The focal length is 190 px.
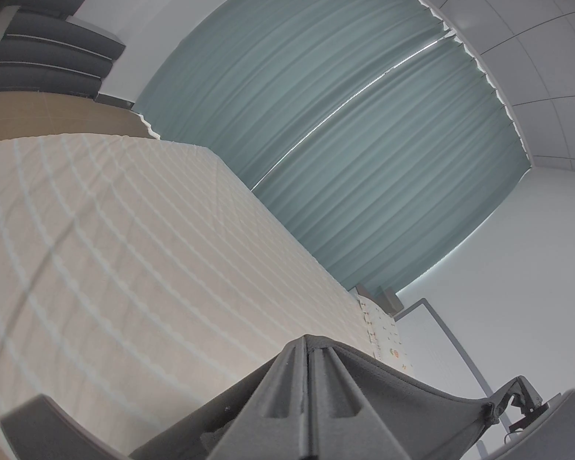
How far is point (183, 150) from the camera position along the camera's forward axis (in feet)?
2.945

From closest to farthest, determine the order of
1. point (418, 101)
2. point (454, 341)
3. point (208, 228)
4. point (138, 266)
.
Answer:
point (138, 266)
point (208, 228)
point (454, 341)
point (418, 101)

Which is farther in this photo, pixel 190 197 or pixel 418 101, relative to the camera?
pixel 418 101

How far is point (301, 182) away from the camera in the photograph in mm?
1567

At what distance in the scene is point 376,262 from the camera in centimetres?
167.0

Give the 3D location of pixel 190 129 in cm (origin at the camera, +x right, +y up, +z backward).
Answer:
(-89.5, 92.0, -156.8)

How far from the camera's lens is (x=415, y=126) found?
1.286 meters

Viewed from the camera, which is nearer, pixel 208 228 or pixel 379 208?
pixel 208 228

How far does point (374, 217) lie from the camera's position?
1.552m

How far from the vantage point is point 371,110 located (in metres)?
1.317

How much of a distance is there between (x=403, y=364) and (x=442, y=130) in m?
1.857

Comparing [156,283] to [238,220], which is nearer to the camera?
[156,283]

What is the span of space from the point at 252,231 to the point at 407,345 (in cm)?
138.5

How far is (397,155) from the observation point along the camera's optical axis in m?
1.381

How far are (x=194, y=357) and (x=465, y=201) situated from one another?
2.206 m

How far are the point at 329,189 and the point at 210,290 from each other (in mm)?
1307

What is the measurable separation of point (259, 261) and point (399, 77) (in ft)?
5.884

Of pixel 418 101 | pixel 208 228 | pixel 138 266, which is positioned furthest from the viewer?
pixel 418 101

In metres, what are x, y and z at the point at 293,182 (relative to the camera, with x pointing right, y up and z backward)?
(0.045, 0.396, -1.577)

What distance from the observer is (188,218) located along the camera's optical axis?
0.594 metres

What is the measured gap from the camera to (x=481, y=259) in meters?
1.125

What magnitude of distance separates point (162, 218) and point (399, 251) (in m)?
1.803

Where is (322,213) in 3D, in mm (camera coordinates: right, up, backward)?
(296, 146, -1610)
